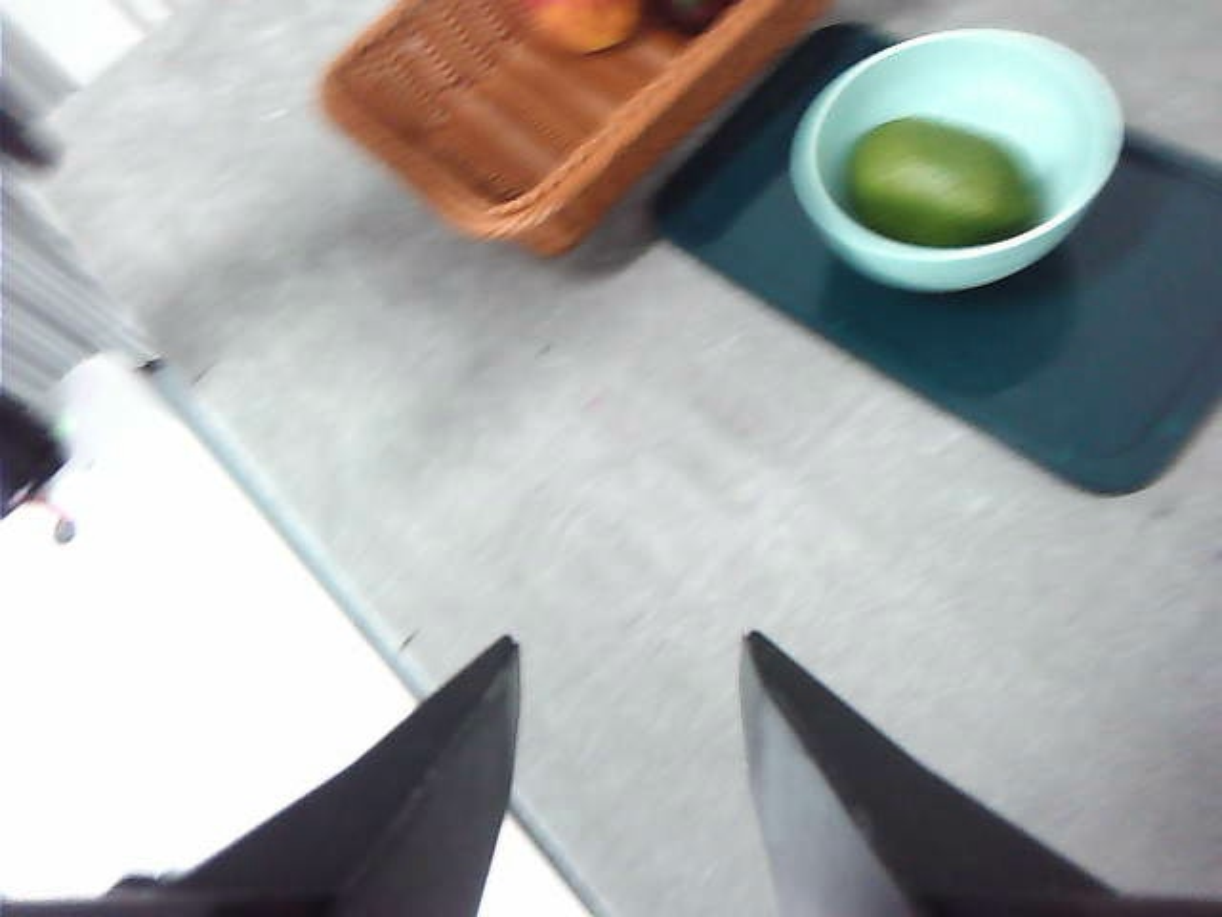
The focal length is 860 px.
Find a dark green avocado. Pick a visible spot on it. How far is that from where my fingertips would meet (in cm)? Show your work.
Where the fingertips would meet: pixel (633, 662), depth ~ 12.3 cm
Dark green avocado: pixel (936, 180), depth ~ 35.2 cm
Forward = object depth - fingertip depth = 35.2 - 12.3 = 22.9 cm
Right of the fingertips ~ 12.5 cm
Down from the fingertips ~ -14.2 cm
Distance = sqrt(forward**2 + right**2 + down**2) = sqrt(22.9**2 + 12.5**2 + (-14.2)**2) = 29.7 cm
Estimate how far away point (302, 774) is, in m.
0.375
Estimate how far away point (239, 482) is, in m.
0.461
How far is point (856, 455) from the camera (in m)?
0.370
